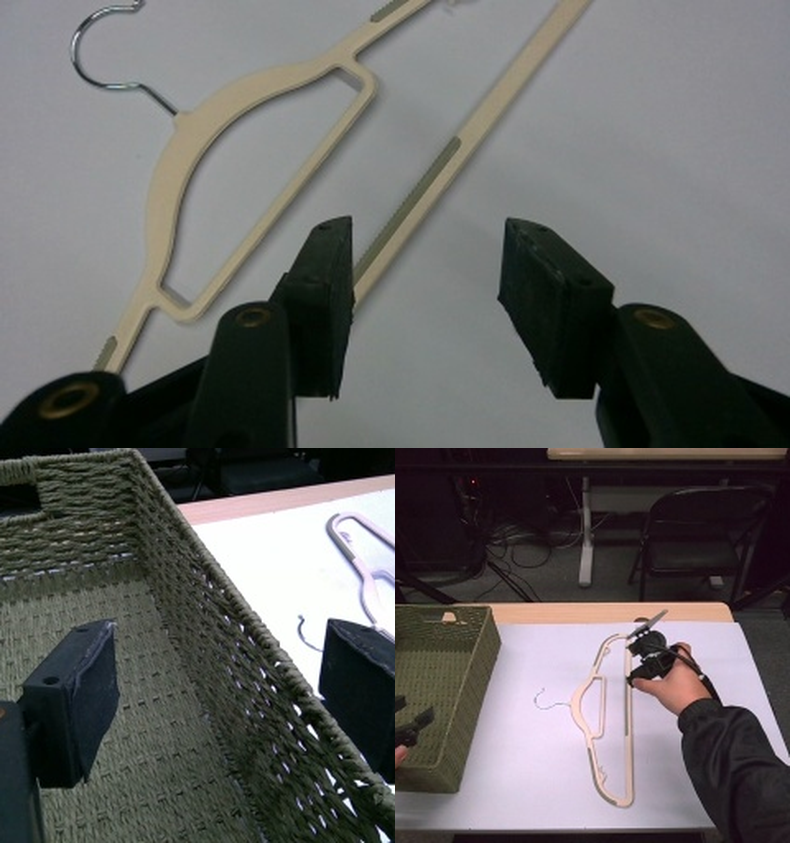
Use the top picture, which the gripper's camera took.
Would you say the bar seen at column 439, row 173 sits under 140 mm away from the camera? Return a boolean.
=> false
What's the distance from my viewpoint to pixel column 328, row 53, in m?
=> 0.219 m
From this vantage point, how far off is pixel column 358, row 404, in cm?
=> 19.4 cm
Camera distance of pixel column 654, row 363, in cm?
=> 5.8 cm
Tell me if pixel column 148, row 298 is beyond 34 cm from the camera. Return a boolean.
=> false
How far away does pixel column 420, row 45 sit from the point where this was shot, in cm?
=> 22.2 cm
